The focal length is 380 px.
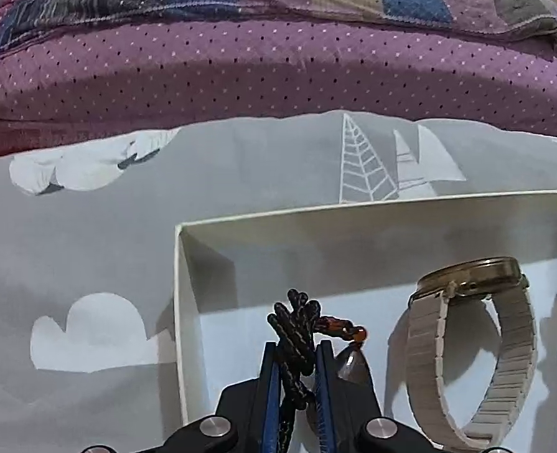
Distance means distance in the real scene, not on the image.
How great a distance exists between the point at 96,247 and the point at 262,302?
0.08 metres

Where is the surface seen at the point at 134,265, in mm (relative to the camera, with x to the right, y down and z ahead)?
(-65, 16, 163)

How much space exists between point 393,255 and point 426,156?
0.225 feet

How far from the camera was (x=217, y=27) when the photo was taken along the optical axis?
0.74m

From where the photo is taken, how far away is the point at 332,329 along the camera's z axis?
0.13 m

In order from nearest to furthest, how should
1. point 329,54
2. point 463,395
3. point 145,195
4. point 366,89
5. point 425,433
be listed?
point 425,433, point 463,395, point 145,195, point 329,54, point 366,89

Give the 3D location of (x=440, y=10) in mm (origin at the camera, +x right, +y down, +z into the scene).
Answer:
(365, -510, 734)

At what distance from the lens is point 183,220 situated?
0.575 feet

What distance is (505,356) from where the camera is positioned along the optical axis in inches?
5.45

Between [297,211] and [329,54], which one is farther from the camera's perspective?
[329,54]

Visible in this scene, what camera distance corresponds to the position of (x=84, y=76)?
724 mm

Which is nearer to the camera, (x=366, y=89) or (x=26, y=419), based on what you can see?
(x=26, y=419)

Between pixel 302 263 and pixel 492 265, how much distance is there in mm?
75

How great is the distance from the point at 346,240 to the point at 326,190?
0.04 m

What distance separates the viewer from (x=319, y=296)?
157mm

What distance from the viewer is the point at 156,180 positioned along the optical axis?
0.615 ft

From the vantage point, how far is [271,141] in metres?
0.20

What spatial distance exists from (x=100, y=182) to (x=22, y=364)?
9.9 centimetres

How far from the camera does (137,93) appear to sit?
2.543ft

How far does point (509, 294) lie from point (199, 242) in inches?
5.09

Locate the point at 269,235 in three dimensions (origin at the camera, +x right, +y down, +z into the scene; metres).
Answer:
(-0.004, 0.003, 0.146)

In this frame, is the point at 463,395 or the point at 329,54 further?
the point at 329,54

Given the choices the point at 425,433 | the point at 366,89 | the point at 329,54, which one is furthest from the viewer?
the point at 366,89
